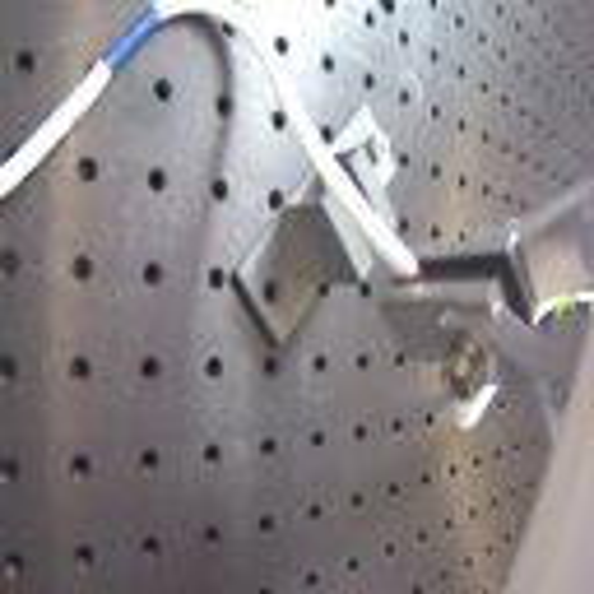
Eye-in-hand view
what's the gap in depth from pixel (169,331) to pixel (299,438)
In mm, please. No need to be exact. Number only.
34
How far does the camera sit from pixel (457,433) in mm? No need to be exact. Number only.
268
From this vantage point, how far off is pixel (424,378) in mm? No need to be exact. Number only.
249
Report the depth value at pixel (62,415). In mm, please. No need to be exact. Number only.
146
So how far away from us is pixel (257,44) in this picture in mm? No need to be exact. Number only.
167
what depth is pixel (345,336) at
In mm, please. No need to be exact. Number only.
216
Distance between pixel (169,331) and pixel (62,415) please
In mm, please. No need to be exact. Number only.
44
